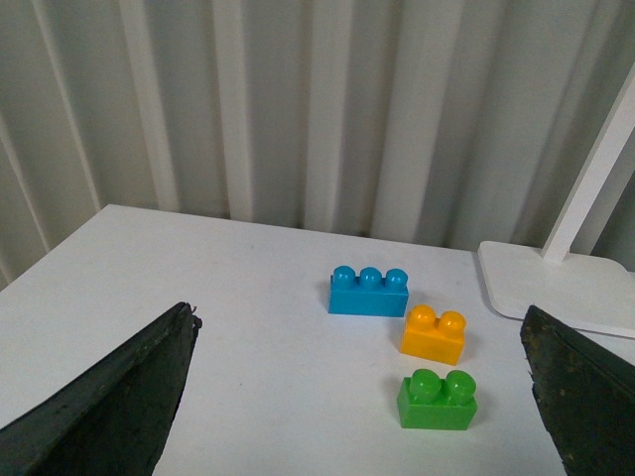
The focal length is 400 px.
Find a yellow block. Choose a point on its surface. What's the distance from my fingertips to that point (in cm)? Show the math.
Where the fingertips would meet: at (357, 315), depth ~ 10.2 cm
Yellow block: at (431, 337), depth ~ 43.4 cm
Forward = object depth - fingertip depth = 43.4 - 10.2 = 33.2 cm
Right of the fingertips ~ 11.5 cm
Down from the fingertips ~ 8.5 cm
Straight-line distance = sqrt(forward**2 + right**2 + down**2) = sqrt(33.2**2 + 11.5**2 + 8.5**2) = 36.1 cm
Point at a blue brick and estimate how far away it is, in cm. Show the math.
Pixel: (367, 295)
Opposite edges: (331, 289), (408, 293)
Size in the image = sqrt((408 - 331)**2 + (293 - 289)**2) = 77 px
True size ~ 9.5 cm
Distance from the camera = focal length * true size / size in the image = 400 * 9.5 / 77 = 49.4 cm
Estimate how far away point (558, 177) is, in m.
0.635
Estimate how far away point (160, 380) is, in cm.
8.1
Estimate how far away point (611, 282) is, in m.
0.591
